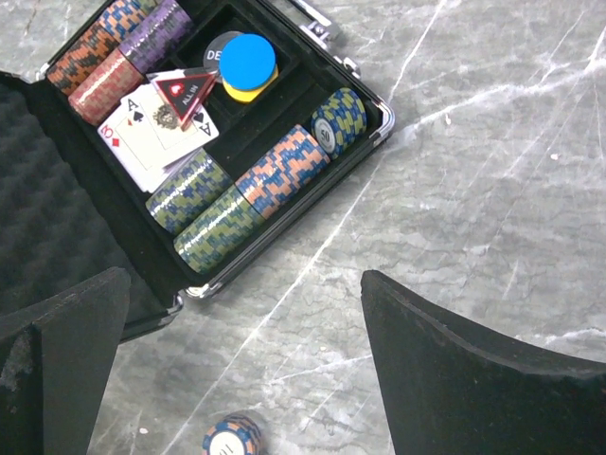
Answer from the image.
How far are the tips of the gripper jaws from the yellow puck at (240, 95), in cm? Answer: 25.1 cm.
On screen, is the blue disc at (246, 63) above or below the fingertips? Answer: Above.
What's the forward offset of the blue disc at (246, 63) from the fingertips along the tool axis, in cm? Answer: 25.6 cm.
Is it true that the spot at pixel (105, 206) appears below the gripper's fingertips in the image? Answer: No.
